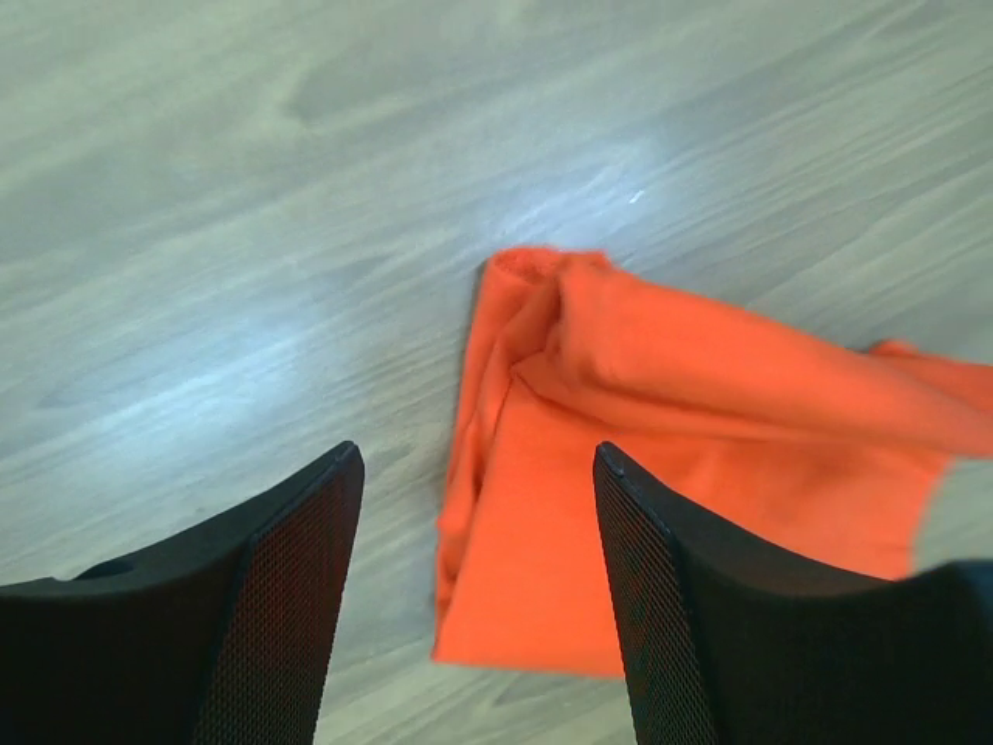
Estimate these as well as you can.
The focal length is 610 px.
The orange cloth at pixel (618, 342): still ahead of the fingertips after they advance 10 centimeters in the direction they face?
No.
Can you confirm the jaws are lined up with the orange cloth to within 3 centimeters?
No.
